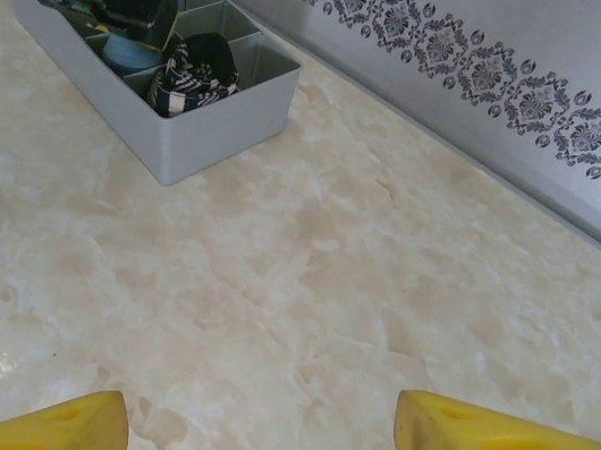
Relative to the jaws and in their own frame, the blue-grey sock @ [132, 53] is 103 millimeters to the left, 56 millimeters up and 326 millimeters forward.
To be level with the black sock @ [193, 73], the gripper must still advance 307 millimeters.
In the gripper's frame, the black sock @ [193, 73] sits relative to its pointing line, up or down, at 42 millimeters up.
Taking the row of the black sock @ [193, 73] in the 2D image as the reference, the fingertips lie below it.
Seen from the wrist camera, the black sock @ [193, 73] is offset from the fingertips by 51 millimeters to the left.
